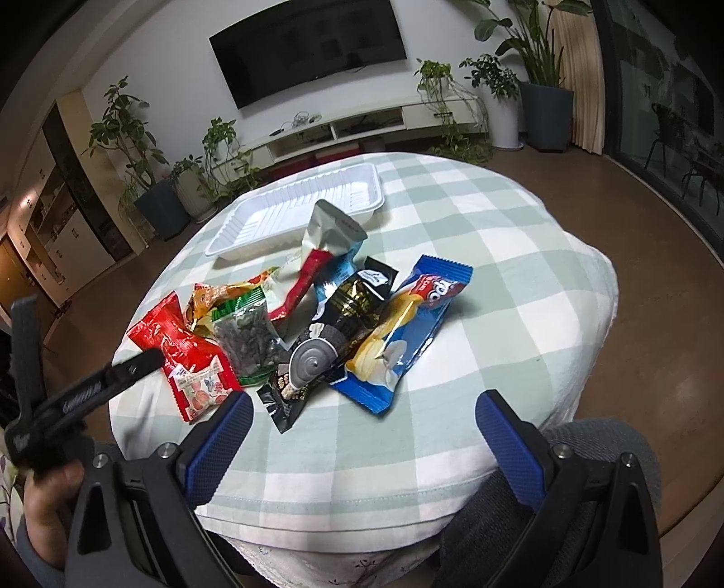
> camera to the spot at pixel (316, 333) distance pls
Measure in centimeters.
20.4 centimeters
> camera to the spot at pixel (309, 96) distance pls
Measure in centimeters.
165.0 centimeters
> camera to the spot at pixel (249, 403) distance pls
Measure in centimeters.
10.1 centimeters
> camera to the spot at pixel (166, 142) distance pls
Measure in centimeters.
169.1 centimeters
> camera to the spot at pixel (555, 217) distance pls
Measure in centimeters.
105.1 centimeters
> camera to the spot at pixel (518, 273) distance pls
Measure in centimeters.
23.5 centimeters
